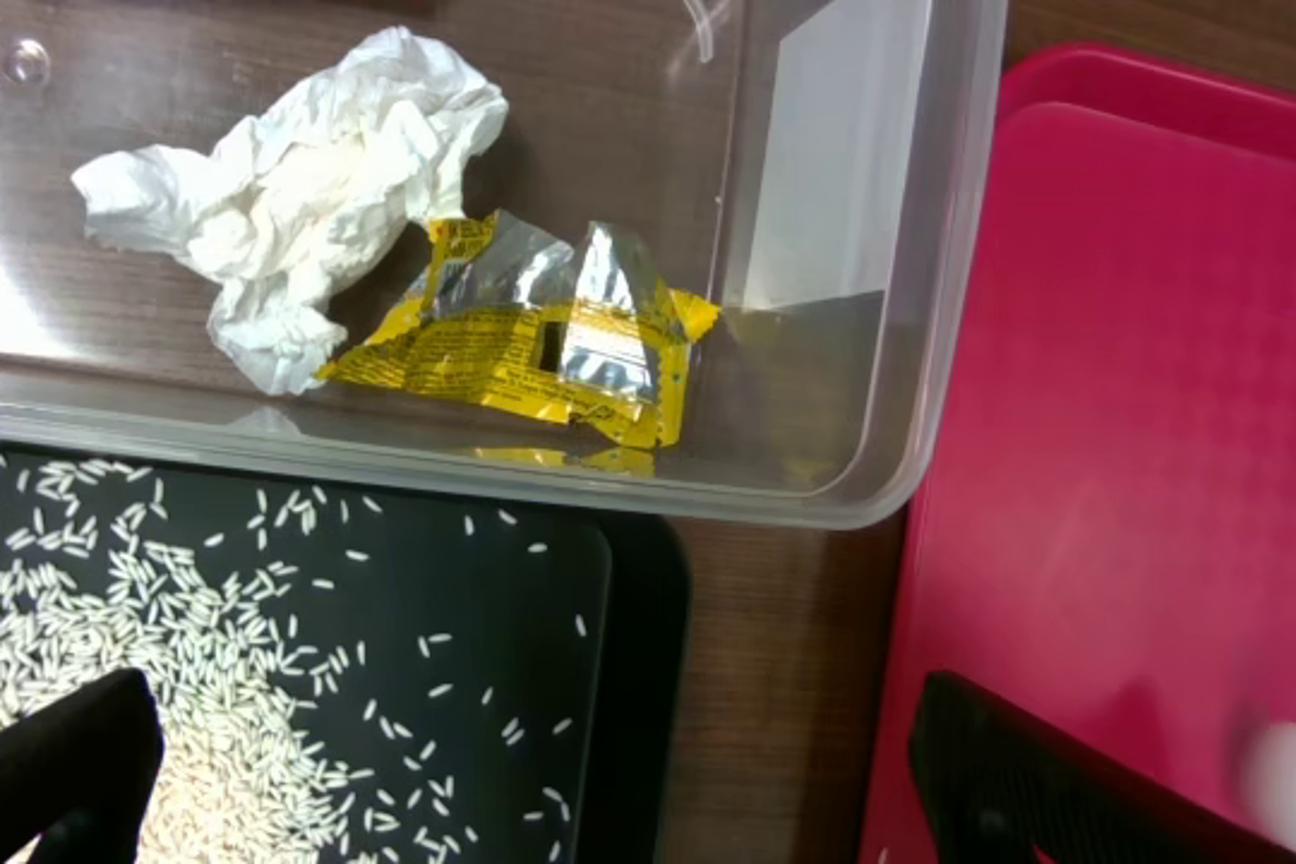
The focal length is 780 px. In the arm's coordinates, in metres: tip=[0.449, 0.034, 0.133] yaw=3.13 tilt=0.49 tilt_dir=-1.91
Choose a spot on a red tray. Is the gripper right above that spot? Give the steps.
Red tray: at (1102, 591)
Where the gripper would land: (458, 551)
Error right in the image ≈ 0.232 m
Error up in the image ≈ -0.020 m
Image right, in the arm's axes = (cos(yaw), sin(yaw)) = (cos(3.13), sin(3.13)) = (-1.000, 0.012)
Image up, in the arm's axes = (-sin(yaw), cos(yaw)) = (-0.012, -1.000)
Move = error right · image right + error up · image up = 0.232 · (-1.000, 0.012) + (-0.020) · (-0.012, -1.000) = (-0.232, 0.023) m
New position = tip + move = (0.449, 0.034) + (-0.232, 0.023) = (0.217, 0.057) m
Distance to move = √((-0.232)² + 0.023²) = 0.233 m
Lined up (within 0.02 m)? 0.233 ≥ 0.02, so no
